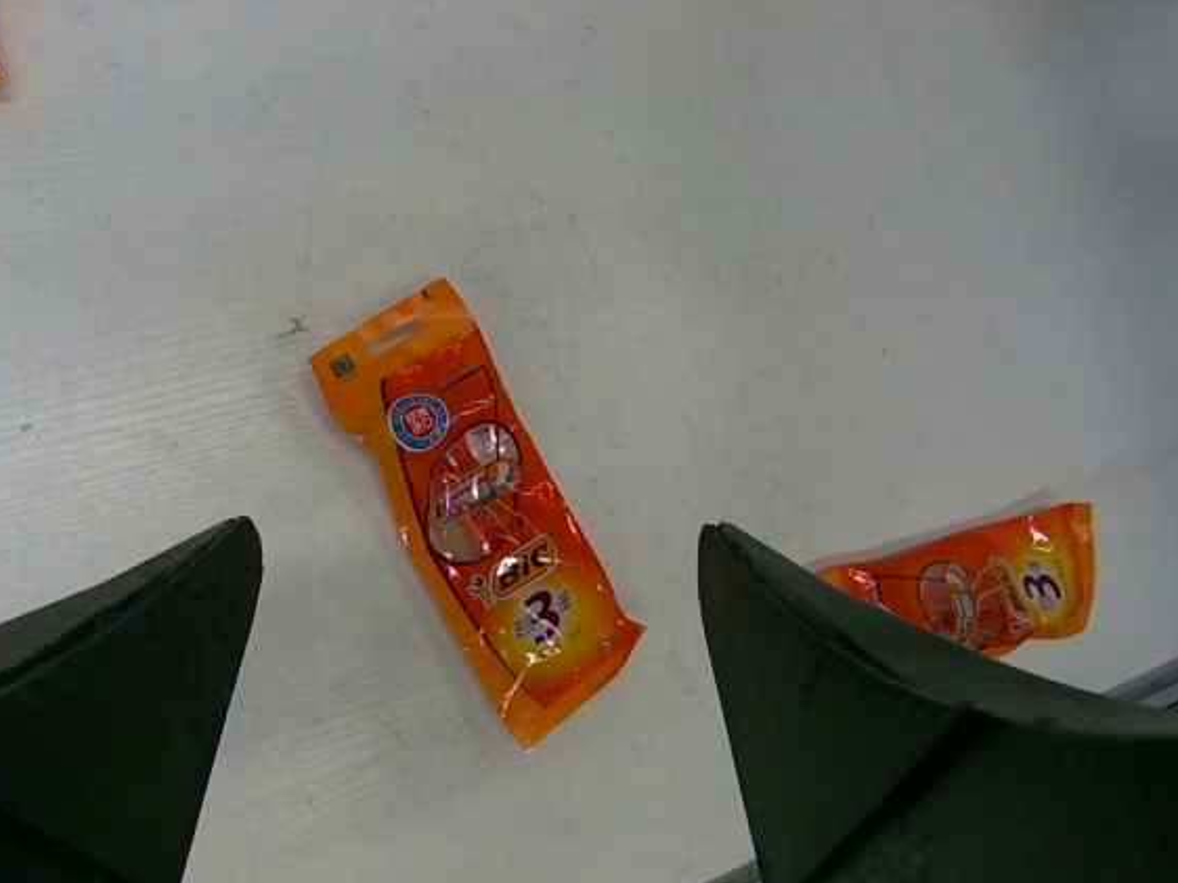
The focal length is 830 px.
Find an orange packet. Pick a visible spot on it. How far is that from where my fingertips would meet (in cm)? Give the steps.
Where the fingertips would meet: pixel (481, 536), depth ≈ 14.9 cm
Orange packet: pixel (506, 563), depth ≈ 34.2 cm
Forward = object depth − fingertip depth = 34.2 − 14.9 = 19.3 cm
Right of the fingertips ≈ 0.4 cm
Down from the fingertips ≈ 3.3 cm
Distance = √(forward² + right² + down²) = √(19.3² + 0.4² + 3.3²) = 19.6 cm
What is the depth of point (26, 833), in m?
0.078
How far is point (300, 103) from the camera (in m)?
0.346
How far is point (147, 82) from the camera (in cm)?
32.7
